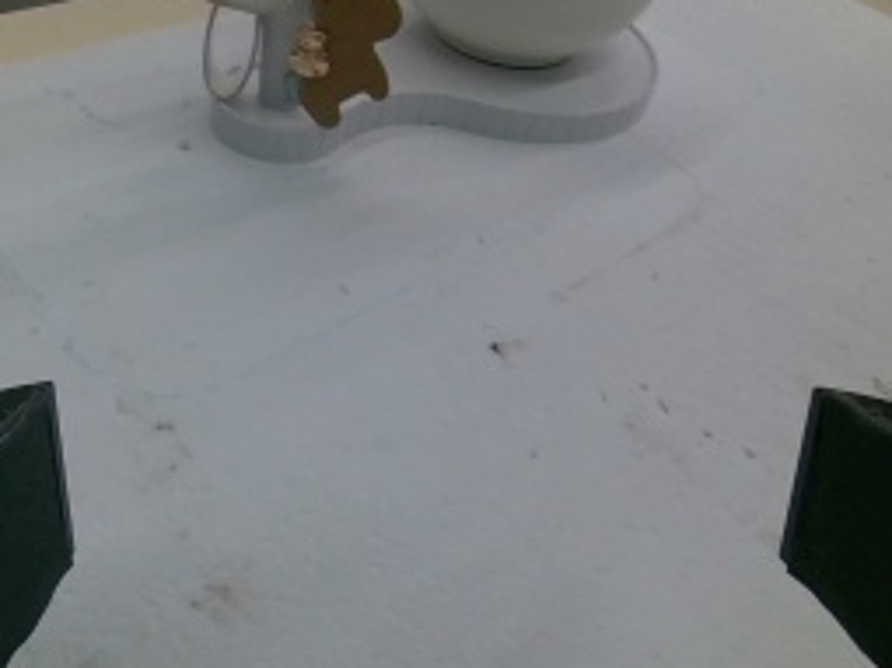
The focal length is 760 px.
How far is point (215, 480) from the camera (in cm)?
21.2
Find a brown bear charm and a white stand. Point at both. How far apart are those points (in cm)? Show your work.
Brown bear charm: pixel (358, 12), depth: about 27.8 cm
White stand: pixel (578, 103), depth: about 35.6 cm
Difference across the image: about 10.5 cm
Depth difference = 35.6 - 27.8 = 7.8 cm
Total distance = sqrt(difference across the image^2 + depth difference^2) = sqrt(10.5^2 + 7.8^2) = 13.1 cm
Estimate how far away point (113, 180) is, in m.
0.293
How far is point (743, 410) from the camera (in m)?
0.258
